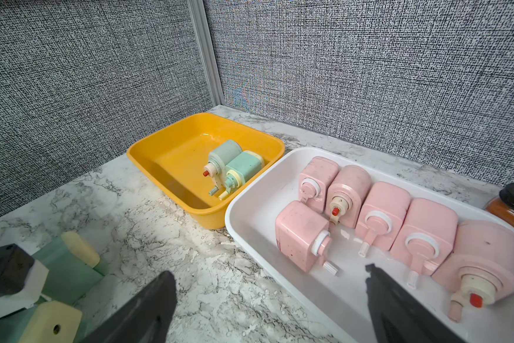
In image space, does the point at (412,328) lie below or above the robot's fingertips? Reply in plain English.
In the image, the point at (412,328) is below the robot's fingertips.
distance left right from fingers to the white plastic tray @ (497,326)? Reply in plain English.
Approximately 0.257 metres right.
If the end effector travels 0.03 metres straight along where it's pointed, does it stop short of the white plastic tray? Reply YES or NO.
YES.
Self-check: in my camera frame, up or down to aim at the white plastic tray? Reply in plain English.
The answer is down.
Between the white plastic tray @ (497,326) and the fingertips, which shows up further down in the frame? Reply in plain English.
In the frame, the white plastic tray @ (497,326) appears further down.
